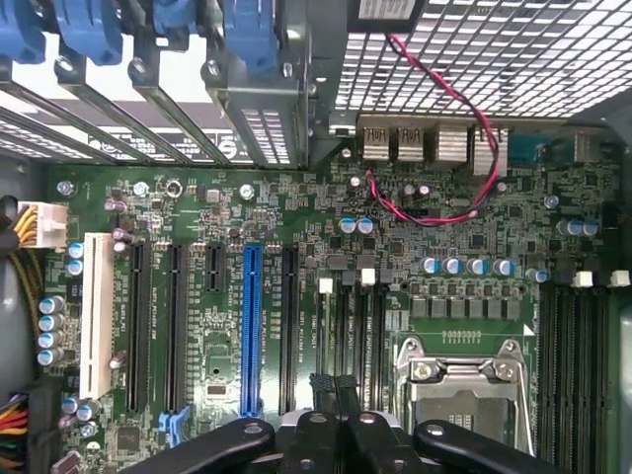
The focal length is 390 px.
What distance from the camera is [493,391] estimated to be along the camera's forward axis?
0.212 m

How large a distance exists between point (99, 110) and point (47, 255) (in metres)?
0.124

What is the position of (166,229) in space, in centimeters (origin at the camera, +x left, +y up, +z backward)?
(8.4, 0.7, -21.8)

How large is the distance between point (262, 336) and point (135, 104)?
0.137 meters

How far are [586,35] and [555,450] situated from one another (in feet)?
0.708

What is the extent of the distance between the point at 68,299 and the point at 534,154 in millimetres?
274

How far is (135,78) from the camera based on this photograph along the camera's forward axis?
0.110 m

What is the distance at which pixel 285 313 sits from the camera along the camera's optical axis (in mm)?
216

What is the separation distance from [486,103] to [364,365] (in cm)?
14.7

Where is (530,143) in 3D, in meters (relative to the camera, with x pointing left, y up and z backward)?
(-0.118, 0.054, -0.211)

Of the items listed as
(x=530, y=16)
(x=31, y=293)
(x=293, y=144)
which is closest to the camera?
(x=530, y=16)

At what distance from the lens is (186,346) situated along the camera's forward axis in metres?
0.217

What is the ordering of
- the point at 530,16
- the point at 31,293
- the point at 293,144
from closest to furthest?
the point at 530,16 < the point at 293,144 < the point at 31,293

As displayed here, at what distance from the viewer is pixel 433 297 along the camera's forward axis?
21.8 centimetres

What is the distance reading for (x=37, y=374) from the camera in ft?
0.704

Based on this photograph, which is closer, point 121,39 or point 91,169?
point 121,39

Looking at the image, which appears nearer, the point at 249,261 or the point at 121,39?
the point at 121,39

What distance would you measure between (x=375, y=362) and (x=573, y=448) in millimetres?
123

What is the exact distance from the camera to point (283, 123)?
13.8 centimetres

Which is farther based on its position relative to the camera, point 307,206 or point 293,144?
point 307,206

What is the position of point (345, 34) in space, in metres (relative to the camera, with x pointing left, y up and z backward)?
(-0.009, 0.061, -0.114)

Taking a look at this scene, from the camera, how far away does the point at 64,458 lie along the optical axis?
0.208m

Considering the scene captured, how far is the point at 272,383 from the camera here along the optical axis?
0.218m
